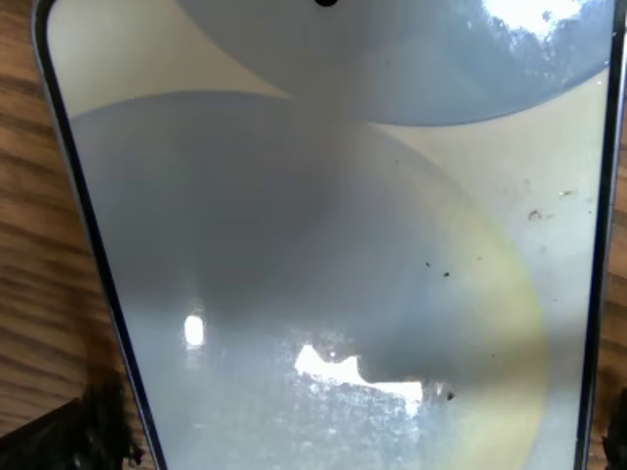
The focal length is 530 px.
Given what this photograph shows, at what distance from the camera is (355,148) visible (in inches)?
2.93

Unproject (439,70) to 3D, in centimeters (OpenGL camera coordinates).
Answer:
(1.7, 2.2, -6.9)

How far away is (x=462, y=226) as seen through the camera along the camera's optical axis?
77 millimetres

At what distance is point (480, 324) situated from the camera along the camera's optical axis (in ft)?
0.272

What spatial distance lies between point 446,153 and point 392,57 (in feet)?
0.050

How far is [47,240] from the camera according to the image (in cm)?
8.9

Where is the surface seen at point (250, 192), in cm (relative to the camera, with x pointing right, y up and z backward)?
(-0.9, 0.6, -7.8)

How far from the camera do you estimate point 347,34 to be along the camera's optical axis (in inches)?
2.71

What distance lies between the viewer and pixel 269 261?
81mm

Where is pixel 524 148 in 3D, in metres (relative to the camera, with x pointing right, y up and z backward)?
(0.030, 0.012, -0.072)

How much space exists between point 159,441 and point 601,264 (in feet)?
0.268

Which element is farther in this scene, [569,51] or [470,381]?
[470,381]

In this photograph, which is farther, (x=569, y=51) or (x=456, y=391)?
(x=456, y=391)

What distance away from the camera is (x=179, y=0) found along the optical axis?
2.71 inches

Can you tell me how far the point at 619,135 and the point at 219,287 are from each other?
0.213 ft

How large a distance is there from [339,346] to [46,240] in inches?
1.98

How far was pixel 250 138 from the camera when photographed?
7.5 centimetres

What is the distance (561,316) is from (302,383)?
1.74 inches

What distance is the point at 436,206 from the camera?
0.251 ft

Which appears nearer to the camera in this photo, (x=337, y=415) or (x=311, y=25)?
(x=311, y=25)

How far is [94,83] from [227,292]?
0.114ft
